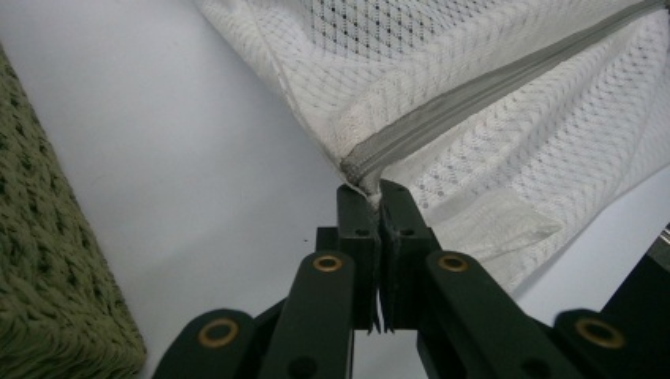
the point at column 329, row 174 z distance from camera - 0.191 m.
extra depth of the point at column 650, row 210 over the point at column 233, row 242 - 0.041 m.
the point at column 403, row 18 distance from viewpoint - 0.213 m.
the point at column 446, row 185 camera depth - 0.176 m.
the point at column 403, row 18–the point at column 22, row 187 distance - 0.207 m.
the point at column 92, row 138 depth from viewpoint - 0.186 m.
